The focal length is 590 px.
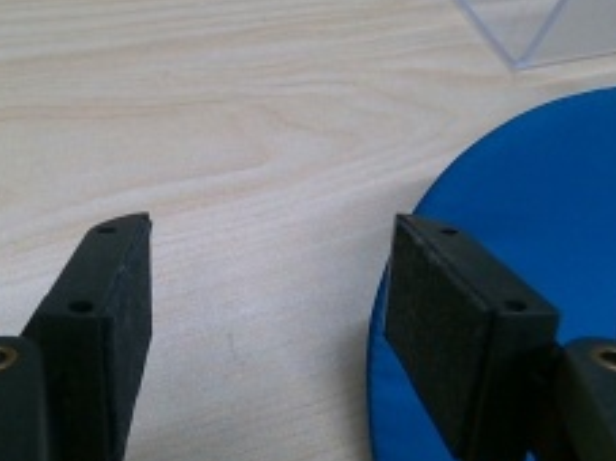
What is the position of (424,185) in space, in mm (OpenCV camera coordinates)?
(35, -13, 187)

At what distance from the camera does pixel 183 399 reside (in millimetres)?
131

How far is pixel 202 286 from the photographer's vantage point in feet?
0.491

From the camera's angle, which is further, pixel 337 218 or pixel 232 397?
pixel 337 218

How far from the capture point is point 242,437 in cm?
12.9

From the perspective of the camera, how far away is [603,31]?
230mm

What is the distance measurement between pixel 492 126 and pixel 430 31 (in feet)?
0.164

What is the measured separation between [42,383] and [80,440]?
0.016 meters

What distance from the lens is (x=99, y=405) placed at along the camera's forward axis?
0.075 meters

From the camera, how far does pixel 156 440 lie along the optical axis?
0.124 m

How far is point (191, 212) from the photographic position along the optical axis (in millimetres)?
162

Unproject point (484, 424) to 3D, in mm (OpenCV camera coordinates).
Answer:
(24, 26, 82)

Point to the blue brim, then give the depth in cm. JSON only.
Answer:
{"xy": [554, 210], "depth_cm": 14.9}

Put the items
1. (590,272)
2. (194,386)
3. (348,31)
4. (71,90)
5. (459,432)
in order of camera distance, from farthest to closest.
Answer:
(348,31) > (71,90) > (590,272) > (194,386) > (459,432)

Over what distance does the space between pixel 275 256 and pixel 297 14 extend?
10.8 cm

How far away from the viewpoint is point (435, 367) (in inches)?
3.64

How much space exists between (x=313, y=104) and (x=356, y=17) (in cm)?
5.4

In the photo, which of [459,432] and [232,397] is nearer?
[459,432]
